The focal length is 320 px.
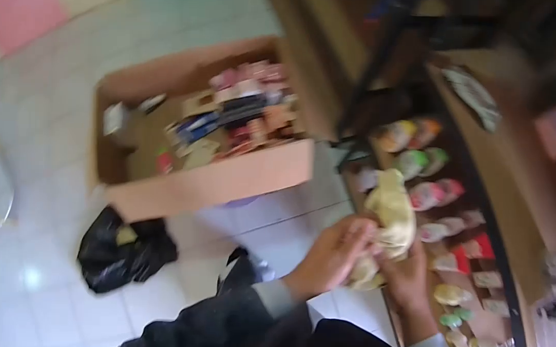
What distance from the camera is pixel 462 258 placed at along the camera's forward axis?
28.30 inches

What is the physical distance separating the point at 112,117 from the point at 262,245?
790 mm

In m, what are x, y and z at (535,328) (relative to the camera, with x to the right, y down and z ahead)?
(0.541, 0.308, 0.432)

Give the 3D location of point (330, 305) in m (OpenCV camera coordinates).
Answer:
(0.219, 0.552, 1.232)

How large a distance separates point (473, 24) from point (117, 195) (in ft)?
3.29

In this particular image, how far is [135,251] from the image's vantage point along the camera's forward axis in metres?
1.21

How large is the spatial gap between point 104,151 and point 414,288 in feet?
2.55

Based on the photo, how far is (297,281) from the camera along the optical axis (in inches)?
13.32

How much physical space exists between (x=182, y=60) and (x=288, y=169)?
1.394 ft

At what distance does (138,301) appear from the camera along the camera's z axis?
117.0 cm

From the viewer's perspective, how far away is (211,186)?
32.03 inches

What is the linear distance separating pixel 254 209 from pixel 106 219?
25.41 inches

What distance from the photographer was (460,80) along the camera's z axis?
575 mm

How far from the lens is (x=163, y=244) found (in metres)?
1.27

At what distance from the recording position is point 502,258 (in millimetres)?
500

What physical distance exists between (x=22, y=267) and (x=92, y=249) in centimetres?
48.8

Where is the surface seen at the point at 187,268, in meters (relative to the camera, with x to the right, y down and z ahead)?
(-0.382, 0.397, 1.251)

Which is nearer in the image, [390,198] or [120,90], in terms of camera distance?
[390,198]

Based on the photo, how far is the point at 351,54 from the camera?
3.496 ft
